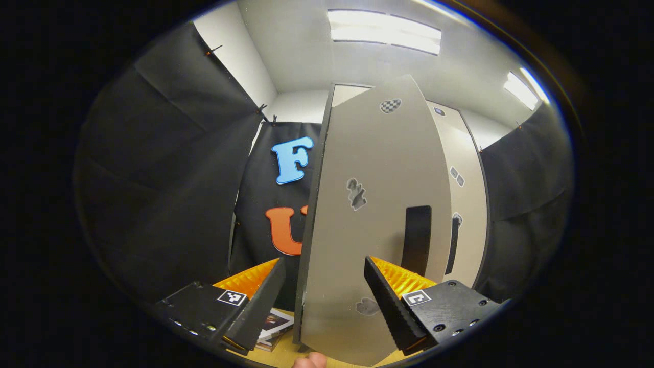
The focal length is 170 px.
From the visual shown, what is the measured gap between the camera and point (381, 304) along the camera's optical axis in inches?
3.21

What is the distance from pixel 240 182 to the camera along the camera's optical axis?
0.829 metres

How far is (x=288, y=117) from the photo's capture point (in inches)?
63.72

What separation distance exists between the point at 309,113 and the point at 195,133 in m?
1.355

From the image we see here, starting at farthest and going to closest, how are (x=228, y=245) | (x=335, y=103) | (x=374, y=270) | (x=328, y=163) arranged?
1. (x=228, y=245)
2. (x=335, y=103)
3. (x=328, y=163)
4. (x=374, y=270)

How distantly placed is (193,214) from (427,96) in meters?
2.632

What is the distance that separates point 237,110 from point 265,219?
0.697 metres

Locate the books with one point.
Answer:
(273, 327)

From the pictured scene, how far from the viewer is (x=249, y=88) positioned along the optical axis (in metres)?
1.212

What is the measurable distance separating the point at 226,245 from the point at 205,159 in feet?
1.576

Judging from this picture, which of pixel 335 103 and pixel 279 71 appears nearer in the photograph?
pixel 335 103

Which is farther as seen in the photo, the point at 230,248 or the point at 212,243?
the point at 230,248

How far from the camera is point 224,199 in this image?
0.686 m

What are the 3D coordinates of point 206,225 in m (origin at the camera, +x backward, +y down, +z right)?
(-0.553, 0.197, -0.528)

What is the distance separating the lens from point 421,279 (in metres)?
0.084

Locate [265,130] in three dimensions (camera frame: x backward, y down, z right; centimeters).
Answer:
(-100.8, -43.1, -41.7)

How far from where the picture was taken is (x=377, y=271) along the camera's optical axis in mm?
110

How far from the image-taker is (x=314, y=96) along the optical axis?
172.1 centimetres
